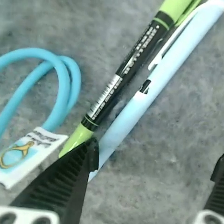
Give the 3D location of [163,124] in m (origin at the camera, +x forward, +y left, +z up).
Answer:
(0.129, -0.032, -0.008)

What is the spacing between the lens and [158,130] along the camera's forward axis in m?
0.130

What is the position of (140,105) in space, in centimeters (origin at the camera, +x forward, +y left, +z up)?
(12.2, -1.7, 0.4)

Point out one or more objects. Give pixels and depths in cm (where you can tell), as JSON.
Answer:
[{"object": "green pen", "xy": [128, 65], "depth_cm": 12.1}, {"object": "light blue pen", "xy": [168, 61], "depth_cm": 11.8}, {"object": "tag", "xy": [24, 153]}]

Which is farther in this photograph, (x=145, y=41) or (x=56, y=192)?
(x=145, y=41)

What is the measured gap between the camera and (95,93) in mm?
131

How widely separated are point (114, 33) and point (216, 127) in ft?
0.274

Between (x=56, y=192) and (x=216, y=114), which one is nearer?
(x=56, y=192)

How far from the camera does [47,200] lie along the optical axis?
0.083 meters

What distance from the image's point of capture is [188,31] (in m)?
0.116

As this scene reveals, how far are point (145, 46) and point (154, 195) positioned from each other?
0.092 metres

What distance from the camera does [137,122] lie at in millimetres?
131

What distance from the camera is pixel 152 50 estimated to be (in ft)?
0.399

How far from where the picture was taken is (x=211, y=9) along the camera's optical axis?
0.113m

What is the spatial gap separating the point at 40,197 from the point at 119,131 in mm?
57

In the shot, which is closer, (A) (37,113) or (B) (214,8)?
(B) (214,8)

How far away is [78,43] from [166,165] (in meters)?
0.093

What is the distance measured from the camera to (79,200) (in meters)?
0.097
